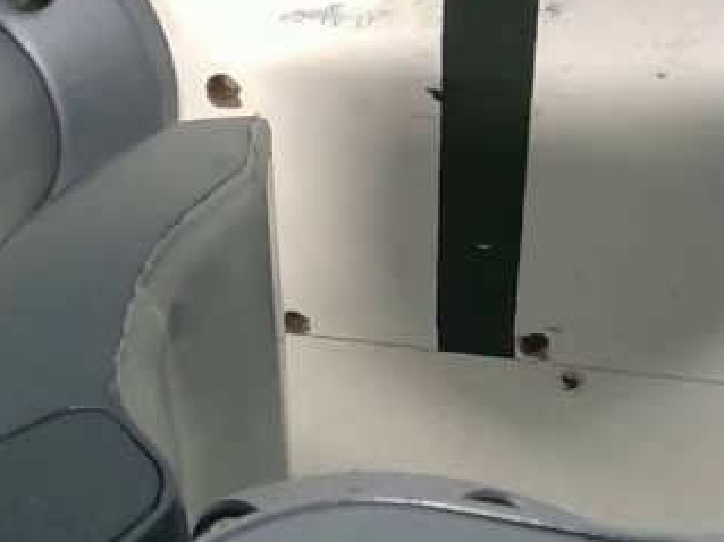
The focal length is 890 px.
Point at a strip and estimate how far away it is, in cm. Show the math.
Pixel: (493, 37)
Edges: (443, 30), (534, 36)
Size in the image = √((534 − 443)² + (36 − 30)²) = 91 px
Real size ≈ 1.9 cm
Depth = focal length × real size / size in the image = 890 × 1.9 / 91 = 18.6 cm
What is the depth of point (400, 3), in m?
0.194
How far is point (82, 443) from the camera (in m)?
0.071
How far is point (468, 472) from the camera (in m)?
0.259
